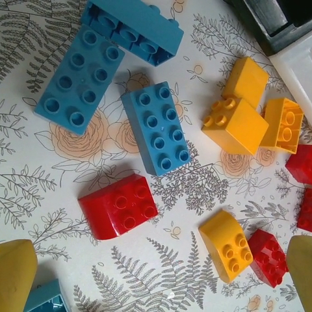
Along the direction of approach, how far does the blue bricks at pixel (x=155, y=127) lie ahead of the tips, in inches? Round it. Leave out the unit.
4

